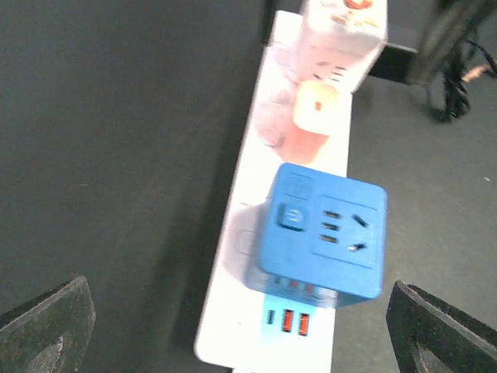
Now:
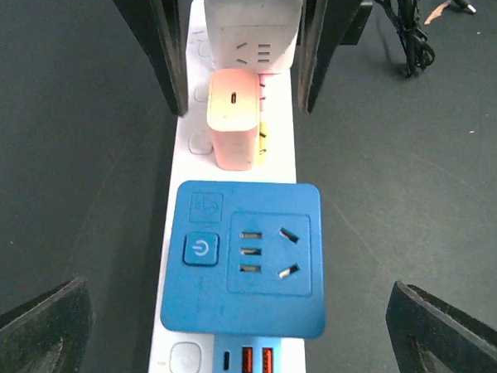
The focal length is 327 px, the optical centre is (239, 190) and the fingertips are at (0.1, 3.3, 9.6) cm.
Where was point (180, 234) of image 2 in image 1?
[276, 202]
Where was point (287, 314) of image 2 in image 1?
[354, 278]
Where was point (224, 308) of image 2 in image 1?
[307, 264]
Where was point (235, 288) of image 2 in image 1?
[317, 251]
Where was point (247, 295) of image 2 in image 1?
[325, 257]
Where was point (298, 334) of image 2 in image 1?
[357, 294]
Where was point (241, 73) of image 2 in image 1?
[326, 87]
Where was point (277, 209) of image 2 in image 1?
[353, 199]
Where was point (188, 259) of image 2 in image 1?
[283, 222]
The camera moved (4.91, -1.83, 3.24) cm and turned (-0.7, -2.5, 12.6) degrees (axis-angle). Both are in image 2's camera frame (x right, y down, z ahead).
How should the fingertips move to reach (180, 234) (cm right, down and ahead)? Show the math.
Match in image 1: (276, 202)
Lens distortion: small
Corrected for the turn = (276, 202) rotated by (0.7, 2.5, -12.6) degrees = (292, 188)
Disparity in x = 292 − 180 = 112 px
Pixels from centre = 292 − 239 = 53 px
Depth = (focal length × move right − pixels from centre × move ahead) / disparity = (327 × 4.91 − 53 × 3.24) / 112 = (1605.57 − 171.72) / 112 = 1433.85 / 112 = 12.8 cm
Right of the camera = (x − centre x) × depth / focal length = (180 − 239) × 12.8 / 327 = -2.3 cm
Down from the camera = (y − centre y) × depth / focal length = (234 − 190) × 12.8 / 327 = 1.7 cm
Offset = (right, down, depth) − fingertips = (-2.3, 1.7, 12.8) − (0.1, 3.3, 9.6) = (-2.4, -1.6, 3.2) cm
If I closed now, would that point be between the fingertips? no
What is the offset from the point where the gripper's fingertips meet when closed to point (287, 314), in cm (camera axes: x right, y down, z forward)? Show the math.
Match in image 1: (354, 278)
Lens distortion: small
Corrected for the turn = (354, 278) rotated by (0.7, 2.5, -12.6) degrees = (386, 246)
Disparity in x = 386 − 287 = 99 px
Pixels from centre = 386 − 239 = 147 px
Depth = (focal length × move right − pixels from centre × move ahead) / disparity = (327 × 4.91 − 147 × 3.24) / 99 = (1605.57 − 476.28) / 99 = 1129.29 / 99 = 11.4 cm
Right of the camera = (x − centre x) × depth / focal length = (287 − 239) × 11.4 / 327 = 1.7 cm
Down from the camera = (y − centre y) × depth / focal length = (314 − 190) × 11.4 / 327 = 4.3 cm
Offset = (right, down, depth) − fingertips = (1.7, 4.3, 11.4) − (0.1, 3.3, 9.6) = (1.6, 1.0, 1.8) cm
If I closed now, would that point be between the fingertips? maybe
